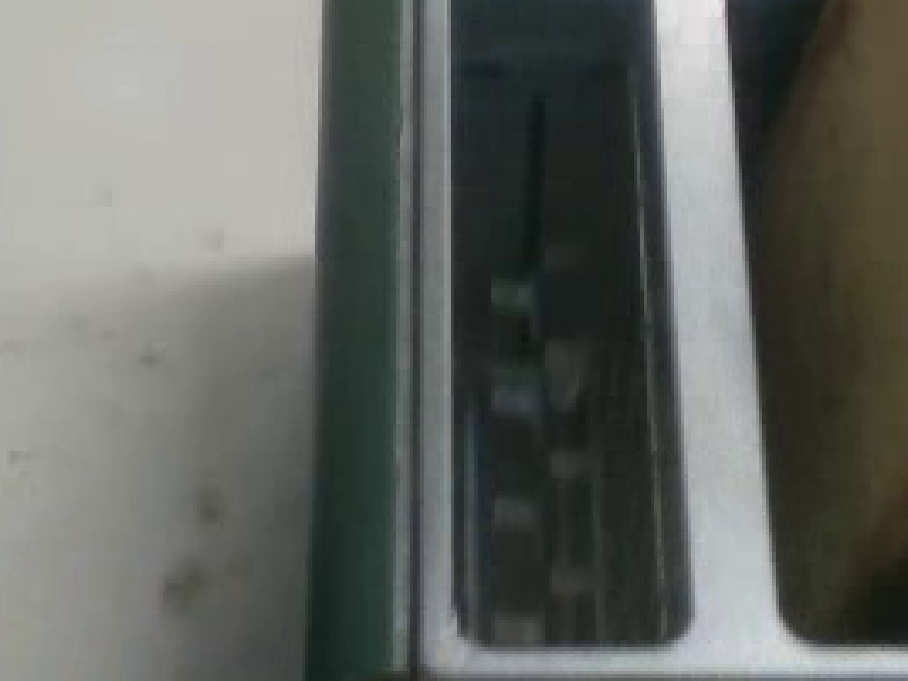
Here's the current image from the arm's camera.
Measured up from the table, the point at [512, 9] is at 144 millimeters.
